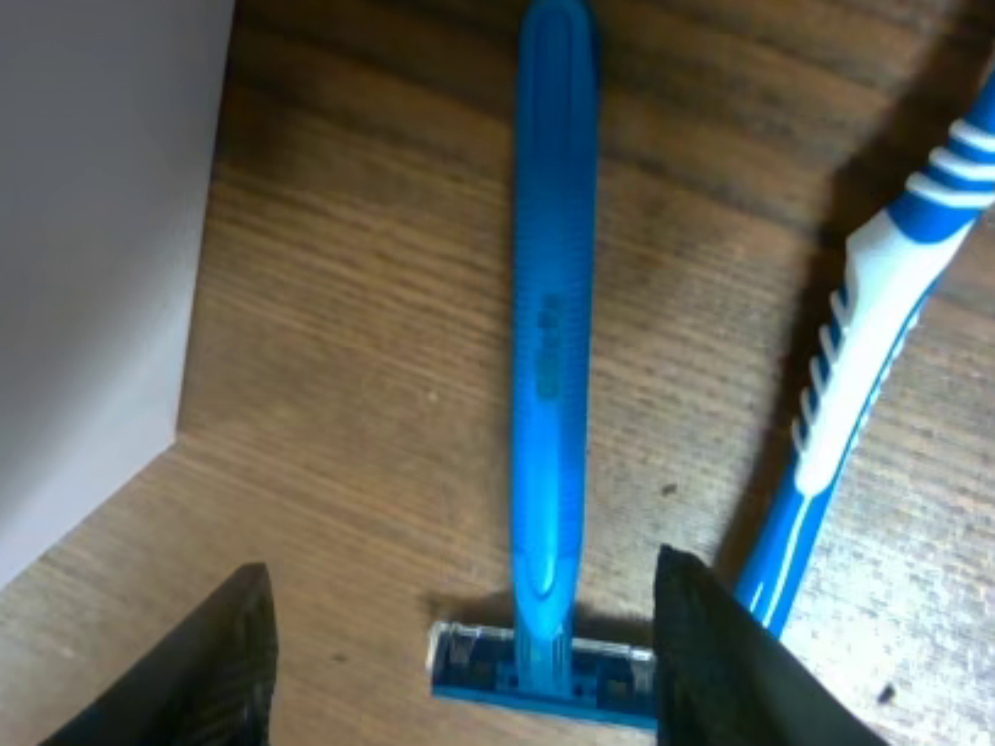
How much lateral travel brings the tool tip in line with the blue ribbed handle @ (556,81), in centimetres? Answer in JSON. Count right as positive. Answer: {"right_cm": 1.6}
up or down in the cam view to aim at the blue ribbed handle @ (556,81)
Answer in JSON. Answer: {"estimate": "up"}
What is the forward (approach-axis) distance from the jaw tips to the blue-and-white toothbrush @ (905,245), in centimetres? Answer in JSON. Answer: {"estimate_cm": 2.5}
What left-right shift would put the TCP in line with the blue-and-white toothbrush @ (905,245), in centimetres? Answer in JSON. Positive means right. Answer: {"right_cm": 6.1}
